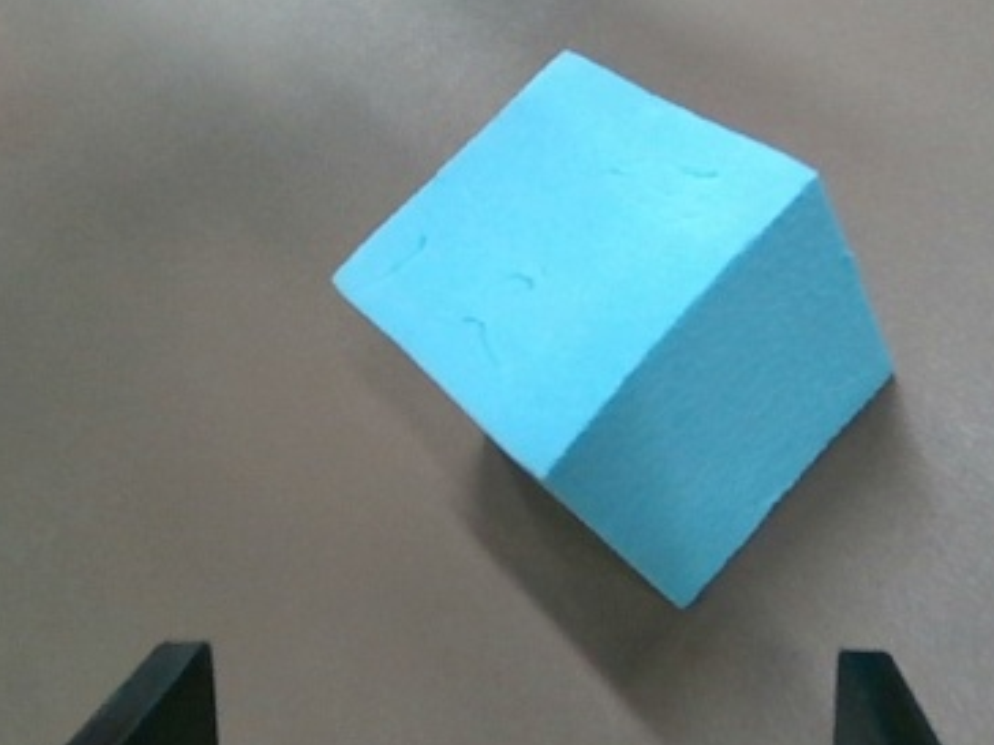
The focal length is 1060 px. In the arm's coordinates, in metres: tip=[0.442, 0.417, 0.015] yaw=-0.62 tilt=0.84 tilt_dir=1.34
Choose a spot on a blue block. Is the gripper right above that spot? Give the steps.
Blue block: pixel (626, 282)
Spot straight below the gripper: (597, 711)
Gap right in the picture ≈ 0.029 m
Gap up in the picture ≈ 0.043 m
Picture right, in the arm's axes = (cos(yaw), sin(yaw)) = (cos(-0.62), sin(-0.62)) = (0.814, -0.581)
Picture up, in the arm's axes = (-sin(yaw), cos(yaw)) = (0.581, 0.814)
Move = gap right × picture right + gap up × picture up = 0.029 × (0.814, -0.581) + 0.043 × (0.581, 0.814) = (0.049, 0.018) m
New position = tip + move = (0.442, 0.417) + (0.049, 0.018) = (0.491, 0.435) m
Length of the move = √(0.049² + 0.018²) = 0.052 m
Lined up (within 0.02 m)? 0.052 ≥ 0.02, so no
